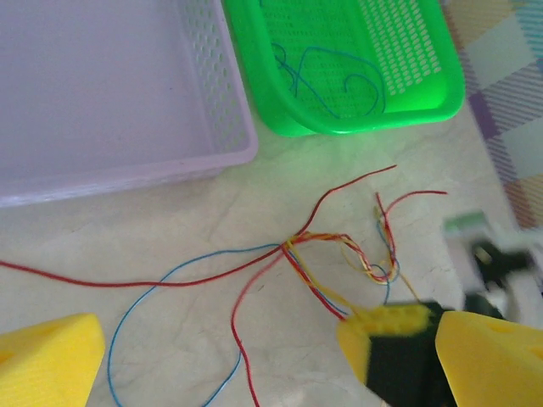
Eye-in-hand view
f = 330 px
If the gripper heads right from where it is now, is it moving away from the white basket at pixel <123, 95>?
Yes
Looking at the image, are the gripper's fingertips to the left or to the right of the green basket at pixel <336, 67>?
Left
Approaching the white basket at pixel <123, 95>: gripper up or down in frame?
Up
